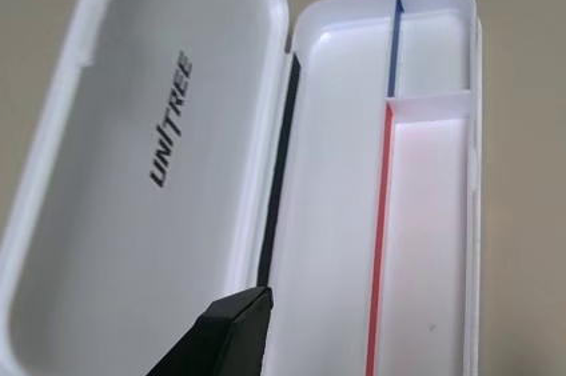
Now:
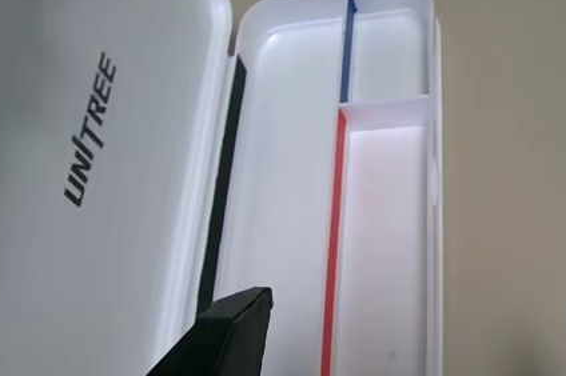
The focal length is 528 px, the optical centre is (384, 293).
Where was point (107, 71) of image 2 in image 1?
[184, 67]
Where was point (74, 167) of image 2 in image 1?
[157, 152]
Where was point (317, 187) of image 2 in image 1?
[365, 174]
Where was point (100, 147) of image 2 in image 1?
[178, 135]
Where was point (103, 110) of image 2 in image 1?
[181, 102]
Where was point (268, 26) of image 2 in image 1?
[321, 24]
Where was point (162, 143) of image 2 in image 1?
[228, 132]
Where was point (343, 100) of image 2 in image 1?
[390, 95]
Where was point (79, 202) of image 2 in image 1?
[161, 183]
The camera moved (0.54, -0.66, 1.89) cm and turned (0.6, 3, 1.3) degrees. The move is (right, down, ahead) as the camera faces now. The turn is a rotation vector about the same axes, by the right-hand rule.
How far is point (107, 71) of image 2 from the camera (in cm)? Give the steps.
Same point in image 1: (184, 67)
Lens distortion: small
Corrected for the turn = (184, 67) rotated by (-0.6, -3, -1.3) degrees = (148, 74)
Disparity in x = 148 - 107 = 41 px
Pixels from centre = 148 - 384 = -236 px
Depth = (focal length * move right - pixels from centre * move ahead) / disparity = (528 * 0.54 - (-236) * 1.89) / 41 = (285.12 - (-446.04)) / 41 = 731.16 / 41 = 17.8 cm
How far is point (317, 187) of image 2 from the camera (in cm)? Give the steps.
Same point in image 1: (365, 174)
Lens distortion: small
Corrected for the turn = (365, 174) rotated by (-0.6, -3, -1.3) degrees = (335, 180)
Disparity in x = 335 - 317 = 18 px
Pixels from centre = 335 - 384 = -49 px
Depth = (focal length * move right - pixels from centre * move ahead) / disparity = (528 * 0.54 - (-49) * 1.89) / 18 = (285.12 - (-92.61)) / 18 = 377.73 / 18 = 21.0 cm
